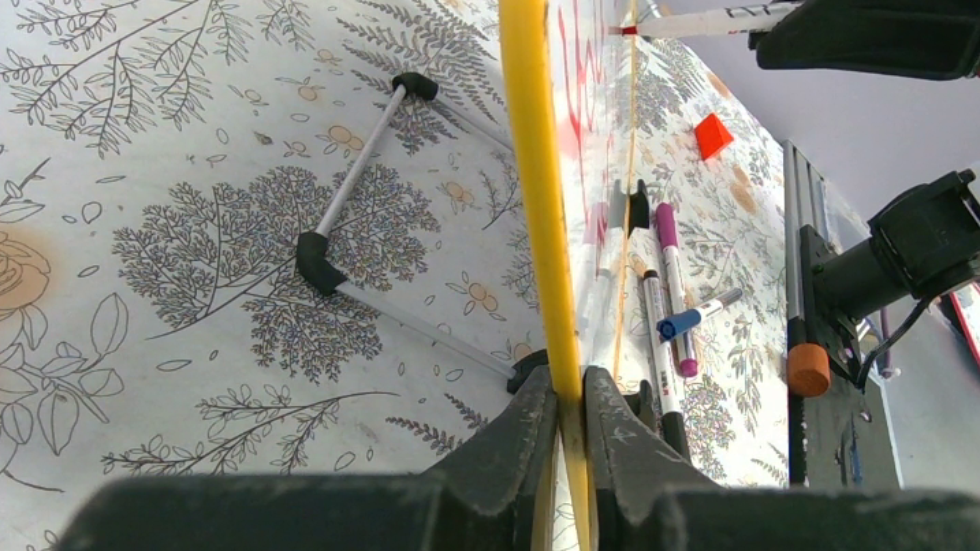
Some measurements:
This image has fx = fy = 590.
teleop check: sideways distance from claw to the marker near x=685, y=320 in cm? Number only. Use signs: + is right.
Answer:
6.5
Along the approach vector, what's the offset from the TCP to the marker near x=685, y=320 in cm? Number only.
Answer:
13.5
